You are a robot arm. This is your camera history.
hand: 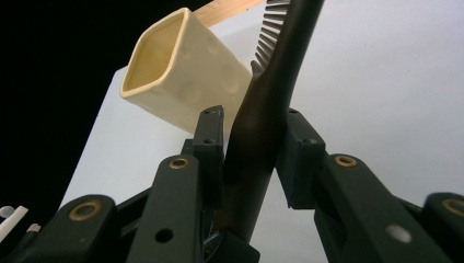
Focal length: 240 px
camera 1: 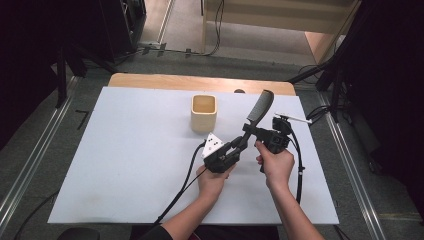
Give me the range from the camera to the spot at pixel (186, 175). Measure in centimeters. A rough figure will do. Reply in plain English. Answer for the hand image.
Its depth is about 7 centimetres.
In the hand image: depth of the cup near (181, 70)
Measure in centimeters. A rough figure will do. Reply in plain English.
About 19 centimetres from the camera.
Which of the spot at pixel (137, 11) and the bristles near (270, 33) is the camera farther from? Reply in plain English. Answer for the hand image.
Looks like the spot at pixel (137, 11).
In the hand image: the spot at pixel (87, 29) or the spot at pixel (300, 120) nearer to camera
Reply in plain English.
Pretty sure it's the spot at pixel (300, 120).
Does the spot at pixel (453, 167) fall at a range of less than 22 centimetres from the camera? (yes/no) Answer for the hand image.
Yes
